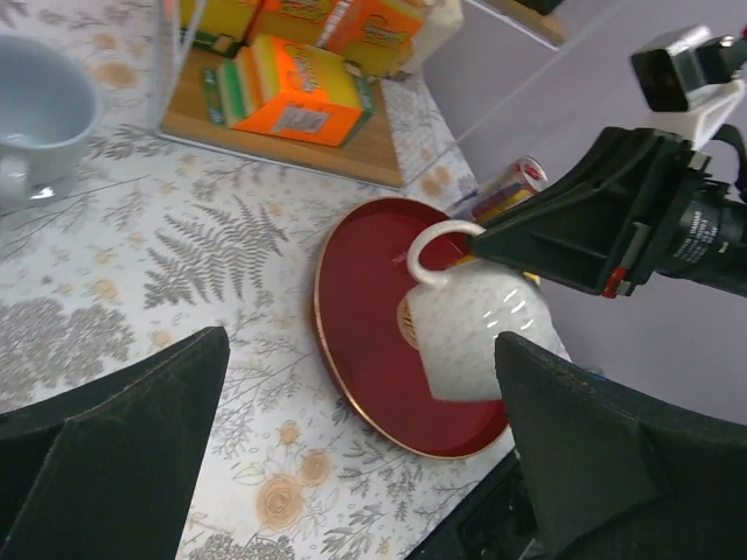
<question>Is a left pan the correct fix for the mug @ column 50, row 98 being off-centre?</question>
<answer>yes</answer>
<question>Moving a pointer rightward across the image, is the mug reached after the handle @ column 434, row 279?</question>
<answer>no</answer>
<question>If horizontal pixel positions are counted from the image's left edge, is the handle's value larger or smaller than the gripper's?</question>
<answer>larger</answer>
